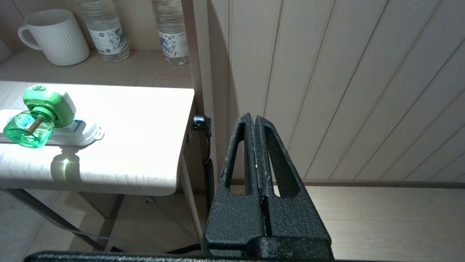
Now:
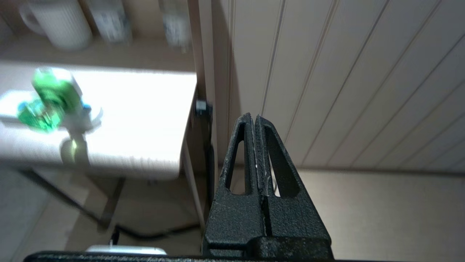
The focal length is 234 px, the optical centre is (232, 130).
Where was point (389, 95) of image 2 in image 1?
[389, 105]
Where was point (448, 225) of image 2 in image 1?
[460, 240]
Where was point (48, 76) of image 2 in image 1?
[39, 90]
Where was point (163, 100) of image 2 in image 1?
[160, 114]
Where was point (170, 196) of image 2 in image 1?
[169, 215]
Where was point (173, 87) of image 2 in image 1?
[170, 101]
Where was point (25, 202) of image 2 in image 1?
[17, 225]
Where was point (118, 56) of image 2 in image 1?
[114, 72]
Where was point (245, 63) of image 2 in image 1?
[243, 77]
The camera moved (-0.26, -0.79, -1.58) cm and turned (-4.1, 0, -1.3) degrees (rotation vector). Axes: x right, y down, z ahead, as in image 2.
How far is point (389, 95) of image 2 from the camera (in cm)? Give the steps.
Match in image 1: (389, 105)
Lens distortion: small
With the camera's turn undone = (389, 105) rotated by (4.1, 0, 1.3) degrees = (391, 92)
Parallax in y = 92 - 95 = -3 px, too small to triangulate
Depth ~ 81.9 cm
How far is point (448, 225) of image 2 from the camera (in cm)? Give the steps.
Match in image 1: (460, 240)
Lens distortion: small
With the camera's turn undone = (460, 240) rotated by (4.1, 0, 1.3) degrees = (451, 225)
Parallax in x = 451 - 448 = 3 px, too small to triangulate
Depth ~ 115.5 cm
